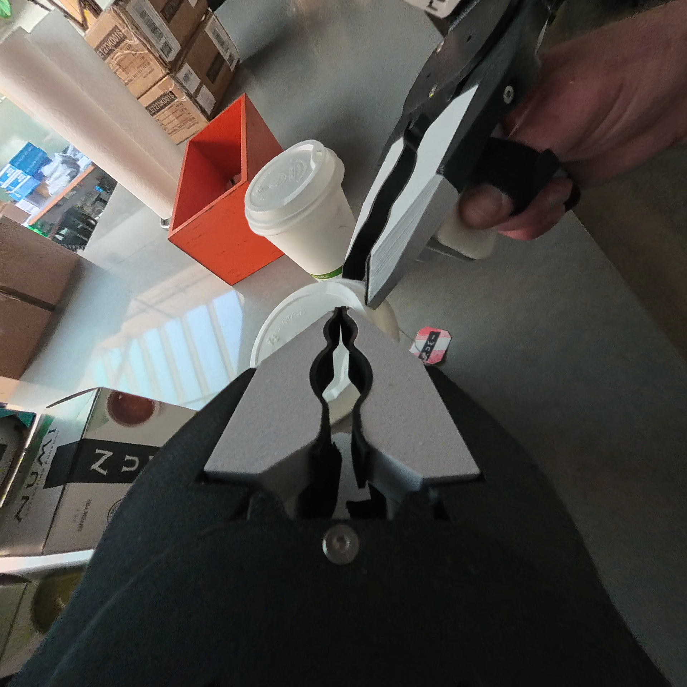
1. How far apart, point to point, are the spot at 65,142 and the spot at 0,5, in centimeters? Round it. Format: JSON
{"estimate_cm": 264}
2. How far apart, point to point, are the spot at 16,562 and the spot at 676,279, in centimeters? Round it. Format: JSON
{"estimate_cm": 169}
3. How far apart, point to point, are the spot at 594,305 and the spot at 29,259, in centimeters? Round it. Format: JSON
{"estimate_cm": 121}
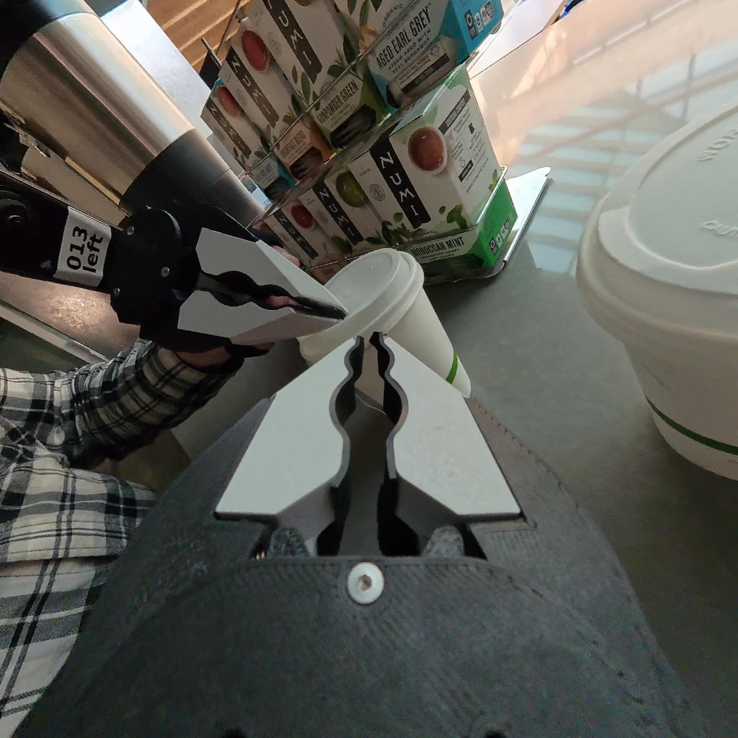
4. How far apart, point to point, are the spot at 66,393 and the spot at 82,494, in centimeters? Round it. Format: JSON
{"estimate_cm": 15}
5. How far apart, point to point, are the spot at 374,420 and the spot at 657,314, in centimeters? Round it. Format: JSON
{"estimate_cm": 22}
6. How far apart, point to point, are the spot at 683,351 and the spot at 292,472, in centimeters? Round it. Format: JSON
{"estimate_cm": 10}
